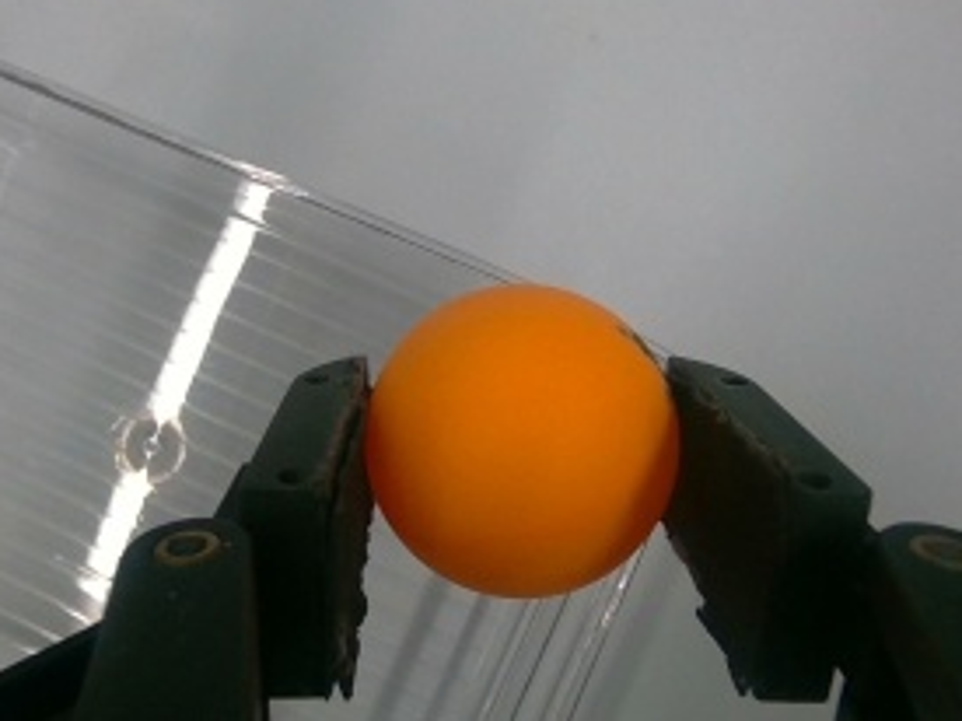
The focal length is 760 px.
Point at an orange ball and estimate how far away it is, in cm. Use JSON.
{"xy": [519, 435], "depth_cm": 7.7}
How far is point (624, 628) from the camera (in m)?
0.237
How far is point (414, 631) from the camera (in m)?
0.239
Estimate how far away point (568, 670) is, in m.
0.238
